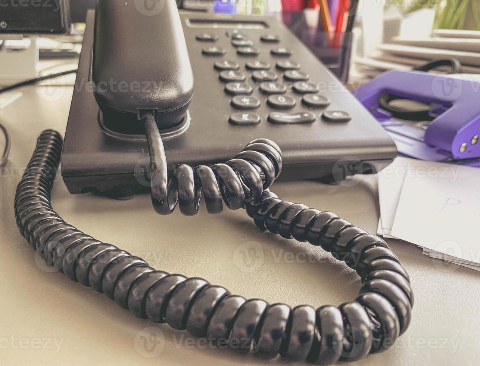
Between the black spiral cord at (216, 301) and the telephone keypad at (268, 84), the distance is 16.7 cm.
